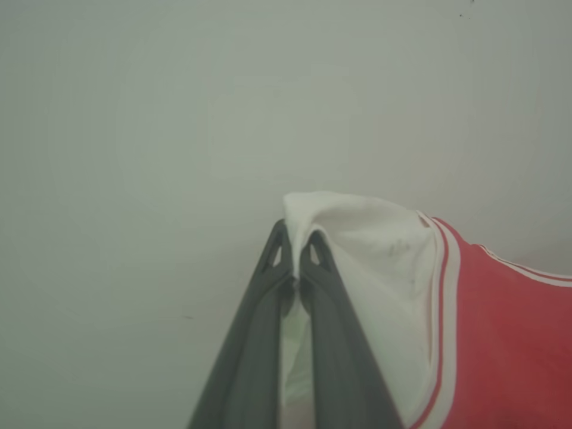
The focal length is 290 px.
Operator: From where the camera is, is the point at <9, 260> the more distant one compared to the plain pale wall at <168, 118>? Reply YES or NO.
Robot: YES
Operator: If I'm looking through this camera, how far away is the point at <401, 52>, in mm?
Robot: It's about 281mm away.
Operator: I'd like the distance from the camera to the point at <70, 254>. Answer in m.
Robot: 0.296m.
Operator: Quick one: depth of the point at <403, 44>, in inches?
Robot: The depth is 11.0in.
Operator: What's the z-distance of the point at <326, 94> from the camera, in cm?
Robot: 27.3cm from the camera.
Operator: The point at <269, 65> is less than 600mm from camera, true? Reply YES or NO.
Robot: YES
